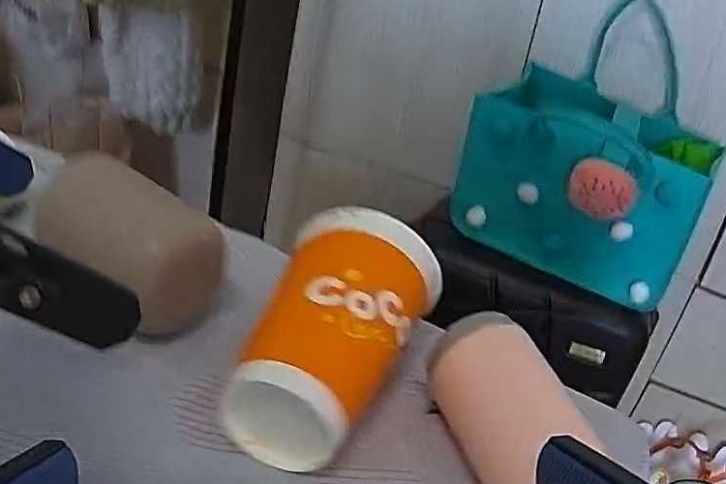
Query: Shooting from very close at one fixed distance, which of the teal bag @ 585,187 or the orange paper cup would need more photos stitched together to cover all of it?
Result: the teal bag
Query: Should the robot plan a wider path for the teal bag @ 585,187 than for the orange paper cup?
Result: yes
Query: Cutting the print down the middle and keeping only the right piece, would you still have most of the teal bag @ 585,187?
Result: yes
